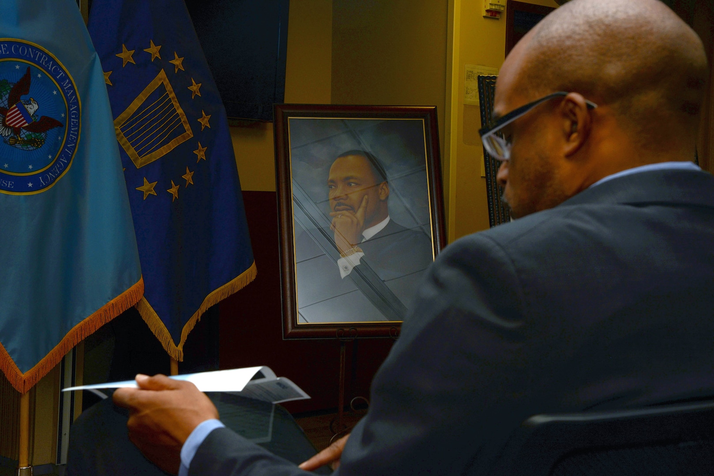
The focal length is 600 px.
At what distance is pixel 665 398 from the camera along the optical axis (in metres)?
0.56

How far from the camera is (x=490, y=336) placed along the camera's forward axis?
1.73 feet

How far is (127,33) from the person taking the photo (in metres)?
2.17

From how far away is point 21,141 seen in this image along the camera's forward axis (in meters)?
1.85

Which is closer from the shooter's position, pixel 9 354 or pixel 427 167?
pixel 9 354

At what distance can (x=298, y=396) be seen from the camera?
89 centimetres

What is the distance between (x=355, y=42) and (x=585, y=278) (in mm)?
3228

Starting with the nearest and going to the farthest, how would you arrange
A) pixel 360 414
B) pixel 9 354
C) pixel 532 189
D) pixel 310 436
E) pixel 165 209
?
1. pixel 532 189
2. pixel 9 354
3. pixel 165 209
4. pixel 310 436
5. pixel 360 414

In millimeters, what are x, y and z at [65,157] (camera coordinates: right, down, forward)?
(-952, -265, 1956)

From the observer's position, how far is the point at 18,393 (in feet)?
7.03

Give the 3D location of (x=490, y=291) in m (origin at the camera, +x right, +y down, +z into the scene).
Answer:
(0.12, 0.05, 0.54)

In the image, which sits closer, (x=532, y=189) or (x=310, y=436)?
(x=532, y=189)

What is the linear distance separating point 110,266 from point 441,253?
66.4 inches

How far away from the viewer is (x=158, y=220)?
86.0 inches

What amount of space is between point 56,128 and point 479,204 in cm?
196

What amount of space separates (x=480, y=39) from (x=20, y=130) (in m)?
2.12

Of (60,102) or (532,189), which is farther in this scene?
(60,102)

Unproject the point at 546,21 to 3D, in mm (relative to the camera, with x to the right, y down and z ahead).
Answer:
(248, -283, 781)

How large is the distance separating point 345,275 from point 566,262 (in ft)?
5.64

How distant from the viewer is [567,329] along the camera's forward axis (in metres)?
0.53

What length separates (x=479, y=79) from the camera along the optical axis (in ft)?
7.06

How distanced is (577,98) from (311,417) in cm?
285

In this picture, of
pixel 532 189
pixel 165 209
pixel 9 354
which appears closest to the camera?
pixel 532 189
